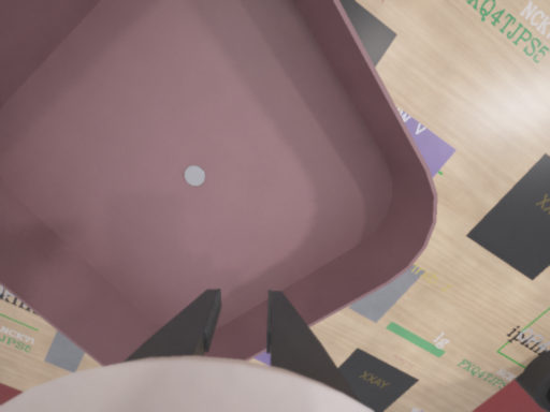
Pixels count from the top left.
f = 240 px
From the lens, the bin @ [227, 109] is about 20.4 centimeters away.
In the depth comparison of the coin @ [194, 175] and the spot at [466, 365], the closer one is the coin @ [194, 175].
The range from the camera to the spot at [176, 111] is 20.5 centimeters.
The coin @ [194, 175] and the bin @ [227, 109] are 6.4 centimeters apart.
